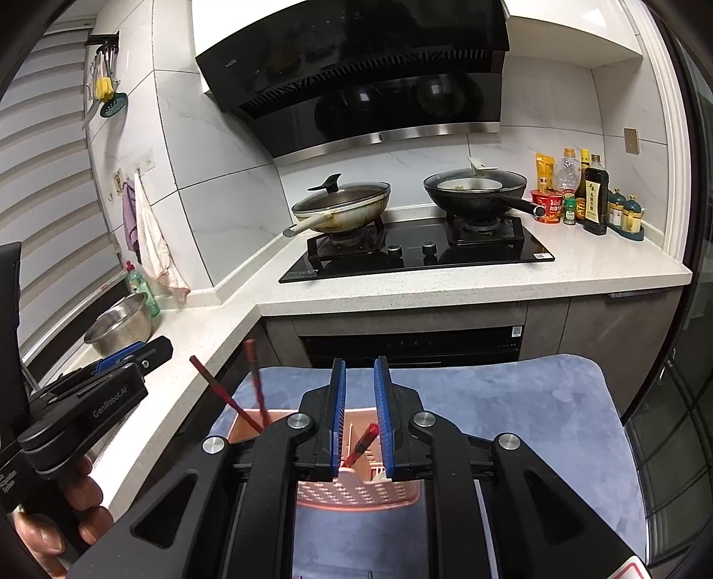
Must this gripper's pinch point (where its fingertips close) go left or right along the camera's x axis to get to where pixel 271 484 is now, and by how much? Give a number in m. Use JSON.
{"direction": "left", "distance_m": 0.021}

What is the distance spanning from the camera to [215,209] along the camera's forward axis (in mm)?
736

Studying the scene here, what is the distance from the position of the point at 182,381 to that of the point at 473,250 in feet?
2.54

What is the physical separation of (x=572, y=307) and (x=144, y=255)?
1.19 meters

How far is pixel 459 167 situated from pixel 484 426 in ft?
3.08

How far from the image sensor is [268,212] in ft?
3.34

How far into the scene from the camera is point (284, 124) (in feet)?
2.76

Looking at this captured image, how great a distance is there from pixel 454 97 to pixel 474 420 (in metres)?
0.93

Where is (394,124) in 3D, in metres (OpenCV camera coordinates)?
(0.128, -0.620, 0.829)

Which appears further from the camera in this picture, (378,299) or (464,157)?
(464,157)

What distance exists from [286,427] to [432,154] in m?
1.09

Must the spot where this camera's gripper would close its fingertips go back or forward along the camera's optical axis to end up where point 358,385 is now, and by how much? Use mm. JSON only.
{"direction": "forward", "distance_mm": 335}

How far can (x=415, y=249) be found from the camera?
0.78 metres

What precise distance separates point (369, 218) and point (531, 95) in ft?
2.79

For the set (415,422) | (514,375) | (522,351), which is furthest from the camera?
(522,351)

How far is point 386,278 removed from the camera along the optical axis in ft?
2.21

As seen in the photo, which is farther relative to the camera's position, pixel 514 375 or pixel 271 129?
pixel 271 129

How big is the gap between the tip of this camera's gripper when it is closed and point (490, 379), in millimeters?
363

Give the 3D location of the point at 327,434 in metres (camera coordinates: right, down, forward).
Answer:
(-0.009, 0.040, 0.074)

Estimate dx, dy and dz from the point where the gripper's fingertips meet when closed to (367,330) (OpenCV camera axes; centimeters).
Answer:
(2.3, 4.0, 55.5)

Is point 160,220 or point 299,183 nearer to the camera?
point 160,220

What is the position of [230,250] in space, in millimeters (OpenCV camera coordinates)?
(-408, -157, 807)

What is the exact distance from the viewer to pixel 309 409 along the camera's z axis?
8.6 cm

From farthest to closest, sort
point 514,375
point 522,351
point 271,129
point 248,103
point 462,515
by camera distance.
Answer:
1. point 271,129
2. point 248,103
3. point 522,351
4. point 514,375
5. point 462,515

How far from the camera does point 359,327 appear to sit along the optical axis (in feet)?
2.25

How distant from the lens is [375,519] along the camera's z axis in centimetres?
26.1

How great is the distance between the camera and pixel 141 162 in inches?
21.64
